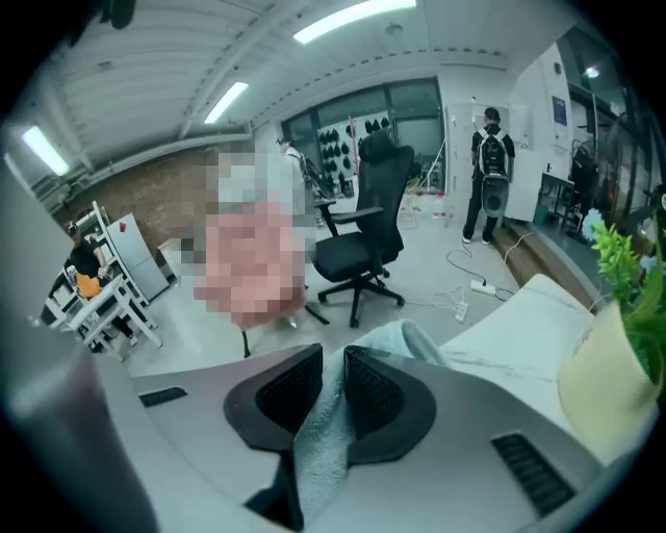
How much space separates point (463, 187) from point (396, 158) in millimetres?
1874

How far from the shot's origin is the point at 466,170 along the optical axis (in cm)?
155.7

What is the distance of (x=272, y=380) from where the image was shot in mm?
61

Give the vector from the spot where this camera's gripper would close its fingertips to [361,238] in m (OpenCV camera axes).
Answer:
(0.196, -0.265, 0.952)

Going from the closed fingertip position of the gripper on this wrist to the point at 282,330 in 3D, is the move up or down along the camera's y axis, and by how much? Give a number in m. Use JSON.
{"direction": "down", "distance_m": 0.396}

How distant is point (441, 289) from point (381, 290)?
522mm

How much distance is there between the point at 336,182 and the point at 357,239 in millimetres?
2882

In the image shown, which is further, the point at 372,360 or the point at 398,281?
the point at 398,281

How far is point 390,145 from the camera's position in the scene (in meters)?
0.680

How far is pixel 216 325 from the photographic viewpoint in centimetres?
120.6

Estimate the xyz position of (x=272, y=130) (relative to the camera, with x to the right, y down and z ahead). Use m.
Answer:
(-1.486, -3.336, 2.887)

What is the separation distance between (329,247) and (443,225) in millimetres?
2104

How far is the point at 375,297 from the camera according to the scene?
120.6 cm

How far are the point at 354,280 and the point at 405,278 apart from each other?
492mm

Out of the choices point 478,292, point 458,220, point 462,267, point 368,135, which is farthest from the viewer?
point 458,220

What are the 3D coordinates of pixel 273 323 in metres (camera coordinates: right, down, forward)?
(-0.482, 0.424, 1.161)

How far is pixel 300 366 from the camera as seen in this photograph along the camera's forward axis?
0.081m

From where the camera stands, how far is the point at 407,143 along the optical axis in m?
2.233

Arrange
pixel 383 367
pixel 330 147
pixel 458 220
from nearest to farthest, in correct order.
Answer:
pixel 383 367 → pixel 458 220 → pixel 330 147

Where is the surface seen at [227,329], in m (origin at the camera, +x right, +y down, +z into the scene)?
(-0.919, 0.515, 1.152)

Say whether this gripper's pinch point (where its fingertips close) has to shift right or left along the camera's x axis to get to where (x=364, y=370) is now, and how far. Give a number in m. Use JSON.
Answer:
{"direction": "right", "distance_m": 0.024}

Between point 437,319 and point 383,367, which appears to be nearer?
point 383,367

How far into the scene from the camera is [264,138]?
307.1 cm

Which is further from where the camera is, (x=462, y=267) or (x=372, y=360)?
(x=462, y=267)

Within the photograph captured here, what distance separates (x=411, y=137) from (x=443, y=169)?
2.633 ft

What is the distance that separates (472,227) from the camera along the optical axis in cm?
153.5

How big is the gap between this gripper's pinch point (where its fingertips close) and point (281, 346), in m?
1.047
